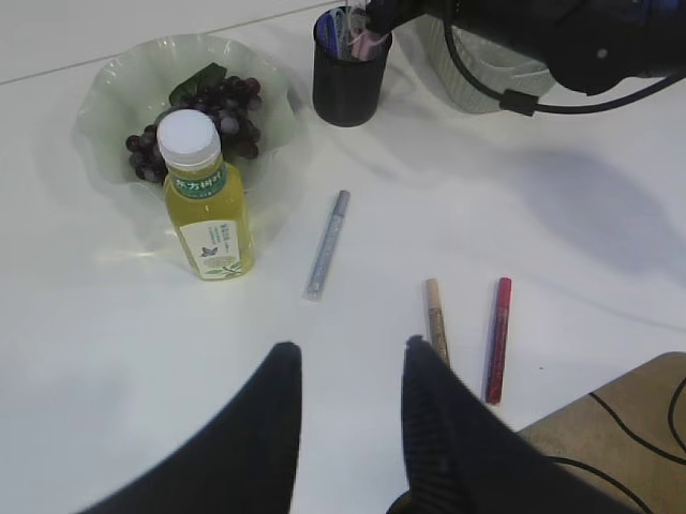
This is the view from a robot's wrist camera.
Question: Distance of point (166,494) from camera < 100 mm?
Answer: yes

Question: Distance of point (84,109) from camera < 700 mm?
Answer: yes

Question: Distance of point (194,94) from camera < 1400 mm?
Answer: yes

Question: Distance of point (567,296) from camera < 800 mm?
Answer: yes

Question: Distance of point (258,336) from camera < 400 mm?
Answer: no

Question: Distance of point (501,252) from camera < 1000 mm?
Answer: yes

